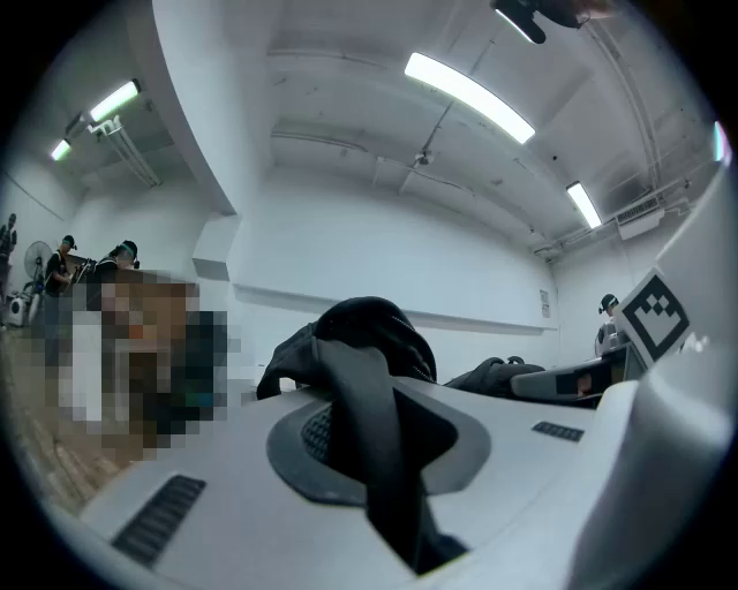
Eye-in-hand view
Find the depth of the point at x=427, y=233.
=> 2.01 m
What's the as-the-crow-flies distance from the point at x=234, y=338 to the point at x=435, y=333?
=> 2.14 m
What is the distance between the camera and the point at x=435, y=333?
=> 1.92 m
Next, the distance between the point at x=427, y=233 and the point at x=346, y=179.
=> 1.20 m
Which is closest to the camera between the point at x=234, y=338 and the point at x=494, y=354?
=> The point at x=234, y=338
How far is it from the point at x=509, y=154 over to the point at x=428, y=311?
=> 2.08 m
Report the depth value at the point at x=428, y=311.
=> 1.80 m
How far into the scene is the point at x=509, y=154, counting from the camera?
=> 1.34 m
